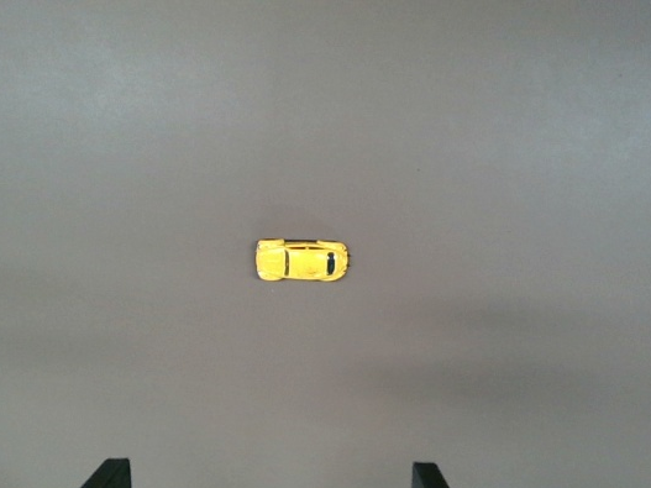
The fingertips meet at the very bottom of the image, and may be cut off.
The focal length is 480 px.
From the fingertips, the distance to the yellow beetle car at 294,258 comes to 38.6 cm.
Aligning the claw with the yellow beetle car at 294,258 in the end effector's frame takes 0.1 cm to the right and 6.0 cm up.
